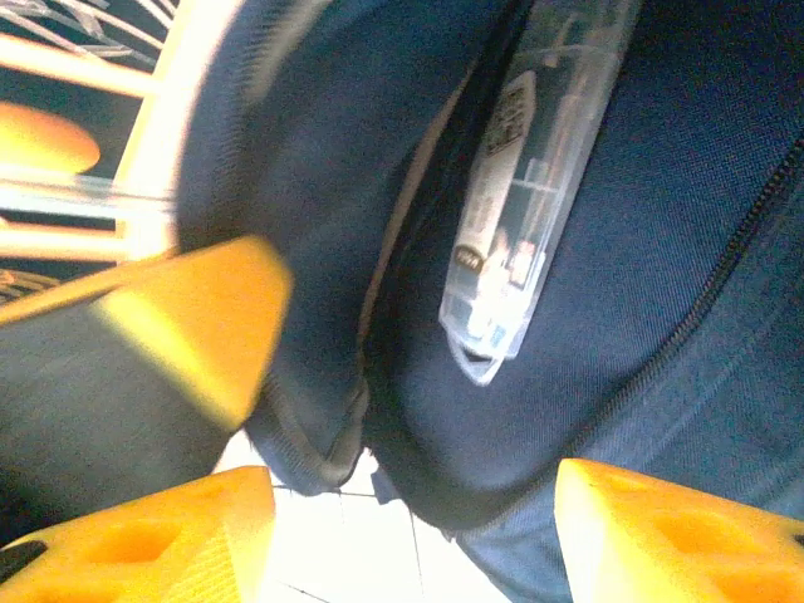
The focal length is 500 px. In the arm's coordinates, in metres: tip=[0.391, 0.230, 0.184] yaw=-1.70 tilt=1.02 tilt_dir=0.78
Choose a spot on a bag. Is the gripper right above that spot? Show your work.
Bag: at (643, 289)
Spot straight below the gripper: (625, 439)
Gap right in the picture ~ 0.007 m
Gap up in the picture ~ 0.042 m
Picture right, in the arm's axes = (cos(yaw), sin(yaw)) = (cos(-1.70), sin(-1.70)) = (-0.129, -0.992)
Picture up, in the arm's axes = (-sin(yaw), cos(yaw)) = (0.992, -0.129)
Move = gap right * picture right + gap up * picture up = 0.007 * (-0.129, -0.992) + 0.042 * (0.992, -0.129) = (0.041, -0.012) m
Target = tip + move = (0.391, 0.230) + (0.041, -0.012) = (0.432, 0.218) m
Length of the move = sqrt(0.041**2 + (-0.012)**2) = 0.043 m
Lined up (within 0.02 m)? 0.043 >= 0.02, so no
